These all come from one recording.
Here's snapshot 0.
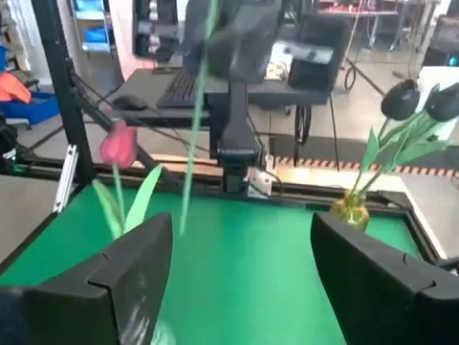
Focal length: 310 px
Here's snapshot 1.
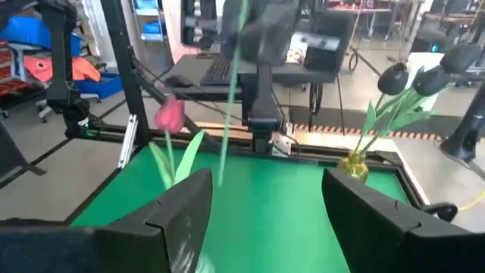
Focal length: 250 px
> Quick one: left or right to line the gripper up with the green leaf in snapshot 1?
right
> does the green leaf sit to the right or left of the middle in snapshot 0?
right
